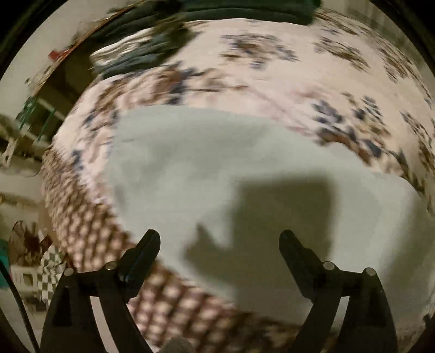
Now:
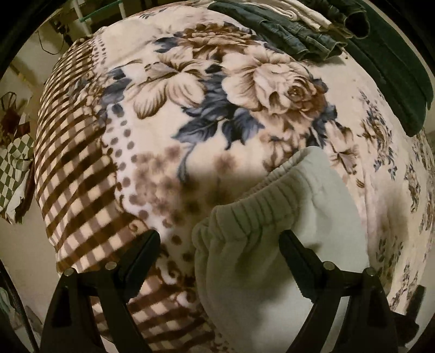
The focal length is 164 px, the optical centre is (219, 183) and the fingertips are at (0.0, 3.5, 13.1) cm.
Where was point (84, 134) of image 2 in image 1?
[72, 189]
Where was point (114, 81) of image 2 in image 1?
[74, 156]
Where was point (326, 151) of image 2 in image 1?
[187, 97]
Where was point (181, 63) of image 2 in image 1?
[99, 124]
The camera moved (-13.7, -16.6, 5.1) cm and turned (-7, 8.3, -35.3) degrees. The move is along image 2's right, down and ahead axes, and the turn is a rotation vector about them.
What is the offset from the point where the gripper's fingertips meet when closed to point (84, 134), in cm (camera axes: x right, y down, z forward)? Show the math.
In image 1: (72, 189)
Lens distortion: too large to triangulate
Estimated depth: about 16.0 cm
Right of the camera: about -18.5 cm
Down from the camera: about -6.7 cm
Offset = (right, down, depth) - fingertips = (-18.5, -6.7, 16.0) - (0.0, 3.5, 13.1) = (-18.5, -10.2, 2.9) cm
Is that point where the fingertips would close? no
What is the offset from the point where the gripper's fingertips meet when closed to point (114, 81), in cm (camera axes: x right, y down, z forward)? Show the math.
In image 1: (74, 156)
Lens distortion: too large to triangulate
Estimated depth: about 18.0 cm
Right of the camera: about -16.5 cm
Down from the camera: about -16.1 cm
Offset = (right, down, depth) - fingertips = (-16.5, -16.1, 18.0) - (0.0, 3.5, 13.1) = (-16.5, -19.6, 4.9) cm
Is that point where the fingertips would close? no
